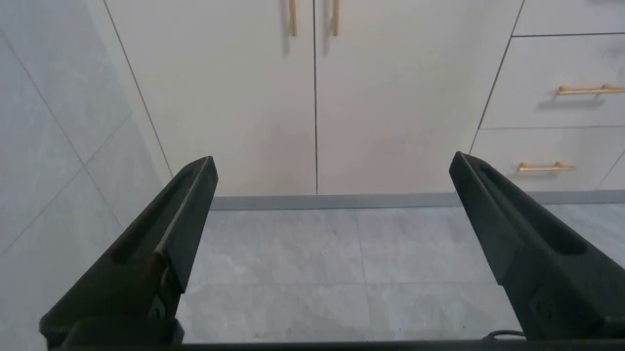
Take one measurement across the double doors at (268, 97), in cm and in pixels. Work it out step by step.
True size ≈ 81.3 cm
Edge pixels: (144, 97), (487, 97)
Apparent size = 487 - 144 = 343 px
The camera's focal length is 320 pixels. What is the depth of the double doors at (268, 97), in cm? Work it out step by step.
Distance from the camera = focal length * true size / apparent size = 320 * 81.3 / 343 = 75.8 cm
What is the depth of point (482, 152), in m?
0.86
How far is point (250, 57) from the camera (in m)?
0.69
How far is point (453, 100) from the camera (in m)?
0.76
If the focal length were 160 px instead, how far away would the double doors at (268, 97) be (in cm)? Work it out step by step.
Distance from the camera = focal length * true size / apparent size = 160 * 81.3 / 343 = 37.9 cm
